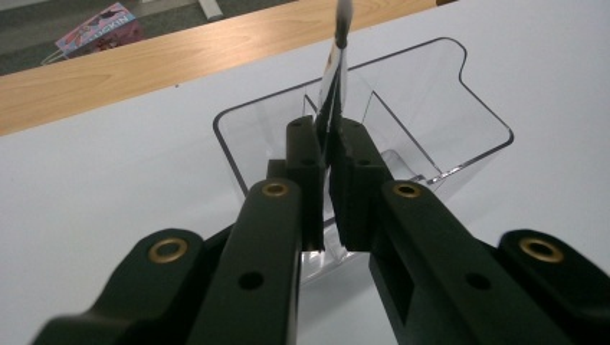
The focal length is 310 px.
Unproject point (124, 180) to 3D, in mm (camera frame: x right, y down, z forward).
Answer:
(-127, 5, 219)

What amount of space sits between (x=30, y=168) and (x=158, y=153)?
0.284 feet

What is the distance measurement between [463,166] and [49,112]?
328 millimetres

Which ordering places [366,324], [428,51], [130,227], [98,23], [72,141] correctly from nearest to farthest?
[428,51] < [366,324] < [130,227] < [72,141] < [98,23]

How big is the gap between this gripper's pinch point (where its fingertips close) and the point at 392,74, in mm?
80

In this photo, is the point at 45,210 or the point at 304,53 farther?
the point at 304,53

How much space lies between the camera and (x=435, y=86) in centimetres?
17.5

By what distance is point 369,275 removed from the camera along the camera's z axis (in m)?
0.196

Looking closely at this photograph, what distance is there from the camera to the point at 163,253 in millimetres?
62

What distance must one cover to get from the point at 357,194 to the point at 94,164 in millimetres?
216

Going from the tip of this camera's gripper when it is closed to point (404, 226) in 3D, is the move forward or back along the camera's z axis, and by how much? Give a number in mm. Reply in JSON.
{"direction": "back", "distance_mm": 42}

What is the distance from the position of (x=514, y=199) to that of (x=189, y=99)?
266 millimetres

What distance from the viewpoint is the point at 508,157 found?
0.248 m

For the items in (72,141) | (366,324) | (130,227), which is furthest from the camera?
(72,141)

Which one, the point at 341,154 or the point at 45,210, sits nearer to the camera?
the point at 341,154

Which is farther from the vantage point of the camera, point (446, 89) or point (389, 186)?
point (446, 89)

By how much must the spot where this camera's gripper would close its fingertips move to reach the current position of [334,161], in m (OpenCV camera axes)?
(0.005, 0.001, -0.001)

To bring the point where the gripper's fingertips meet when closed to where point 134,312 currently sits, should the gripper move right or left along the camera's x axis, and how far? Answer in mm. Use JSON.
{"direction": "left", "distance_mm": 31}

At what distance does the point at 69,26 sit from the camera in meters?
1.238

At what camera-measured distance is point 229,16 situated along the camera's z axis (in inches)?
52.32

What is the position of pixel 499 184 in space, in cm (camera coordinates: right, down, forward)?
(14.7, 0.9, 23.5)

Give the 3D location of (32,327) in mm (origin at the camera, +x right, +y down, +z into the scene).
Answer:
(-150, 85, 171)

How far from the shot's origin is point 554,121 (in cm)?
27.0

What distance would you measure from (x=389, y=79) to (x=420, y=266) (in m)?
0.125

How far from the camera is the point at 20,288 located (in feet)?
0.592

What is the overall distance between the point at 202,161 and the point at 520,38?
1.133ft

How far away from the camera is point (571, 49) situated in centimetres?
32.1
